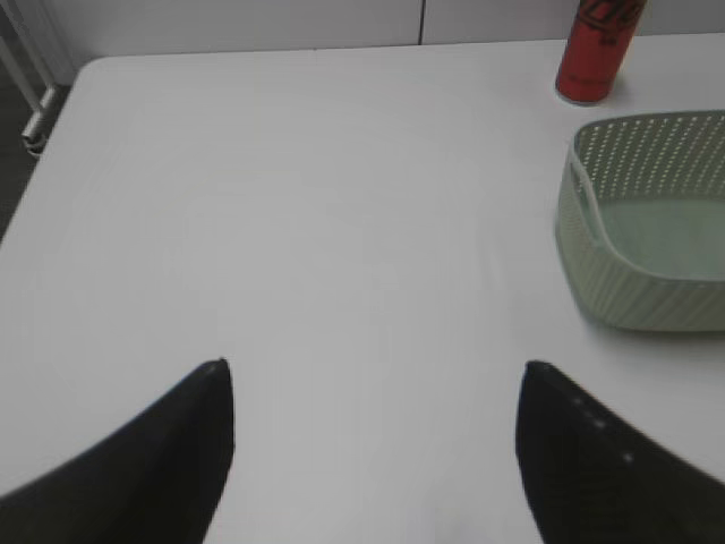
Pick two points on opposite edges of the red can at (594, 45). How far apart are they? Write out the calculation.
Physical size ~ 5.8 cm
Opposite edges: (569, 36), (623, 56)
Size in pixels = sqrt((623 - 569)**2 + (56 - 36)**2) = 58 px
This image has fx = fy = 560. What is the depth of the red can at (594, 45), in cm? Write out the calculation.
Distance from the camera = focal length * physical size / size in pixels = 560 * 5.8 / 58 = 56.0 cm
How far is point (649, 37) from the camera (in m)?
0.70
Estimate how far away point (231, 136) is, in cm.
56.5
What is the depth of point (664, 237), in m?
0.49
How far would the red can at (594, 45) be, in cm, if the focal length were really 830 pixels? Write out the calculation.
Distance from the camera = focal length * physical size / size in pixels = 830 * 5.8 / 58 = 83.0 cm
